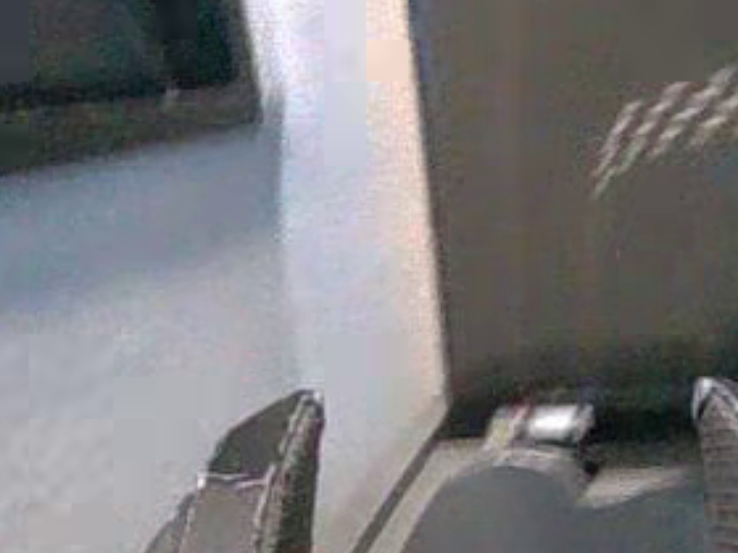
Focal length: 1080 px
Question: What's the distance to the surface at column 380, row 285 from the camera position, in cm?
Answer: approx. 68.6cm

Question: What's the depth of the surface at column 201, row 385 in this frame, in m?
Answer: approx. 0.627m

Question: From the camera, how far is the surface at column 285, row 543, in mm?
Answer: approx. 86mm

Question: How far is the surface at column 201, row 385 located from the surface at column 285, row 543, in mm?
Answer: approx. 551mm

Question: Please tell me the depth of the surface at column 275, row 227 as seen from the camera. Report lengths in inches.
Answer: approx. 27.2in

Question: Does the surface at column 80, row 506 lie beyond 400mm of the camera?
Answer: yep

